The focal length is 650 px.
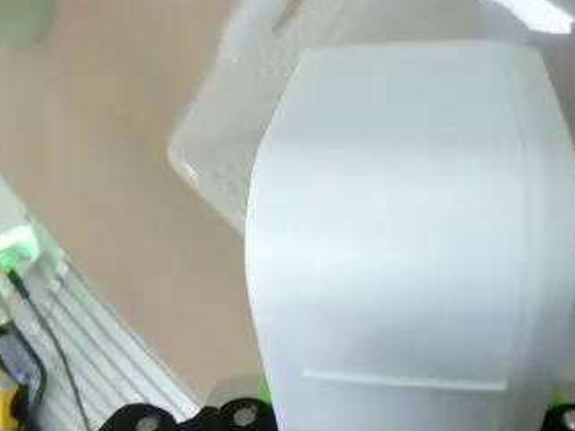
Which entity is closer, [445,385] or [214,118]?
[445,385]

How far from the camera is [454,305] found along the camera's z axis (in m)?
0.08

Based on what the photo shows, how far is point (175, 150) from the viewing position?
0.44m

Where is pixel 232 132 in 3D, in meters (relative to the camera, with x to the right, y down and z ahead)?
(-0.035, -0.052, 0.407)

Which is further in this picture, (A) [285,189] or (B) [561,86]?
(B) [561,86]

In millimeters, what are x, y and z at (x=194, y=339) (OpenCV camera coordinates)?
(-71, 94, 487)

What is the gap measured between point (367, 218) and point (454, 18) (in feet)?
0.84

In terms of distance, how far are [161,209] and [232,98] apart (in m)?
0.11

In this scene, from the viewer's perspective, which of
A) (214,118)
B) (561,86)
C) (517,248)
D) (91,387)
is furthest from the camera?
(91,387)

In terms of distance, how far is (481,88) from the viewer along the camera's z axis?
0.10 metres

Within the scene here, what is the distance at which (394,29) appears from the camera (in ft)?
1.08

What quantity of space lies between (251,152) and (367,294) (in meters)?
0.32

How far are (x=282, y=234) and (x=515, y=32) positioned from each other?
25.3cm

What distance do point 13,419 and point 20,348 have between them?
0.15 metres

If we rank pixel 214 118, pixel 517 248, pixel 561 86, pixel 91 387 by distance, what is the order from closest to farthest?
pixel 517 248 → pixel 561 86 → pixel 214 118 → pixel 91 387

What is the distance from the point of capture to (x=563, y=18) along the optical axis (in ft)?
0.91

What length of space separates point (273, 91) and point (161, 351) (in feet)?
0.80

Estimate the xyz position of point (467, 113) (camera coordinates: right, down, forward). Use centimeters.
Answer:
(2.6, -1.5, 9.2)

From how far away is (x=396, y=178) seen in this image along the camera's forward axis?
0.275 feet

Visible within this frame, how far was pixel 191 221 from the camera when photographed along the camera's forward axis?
451 mm

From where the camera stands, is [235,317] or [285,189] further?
[235,317]

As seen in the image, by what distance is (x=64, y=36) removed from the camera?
0.47 m

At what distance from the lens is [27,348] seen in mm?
859
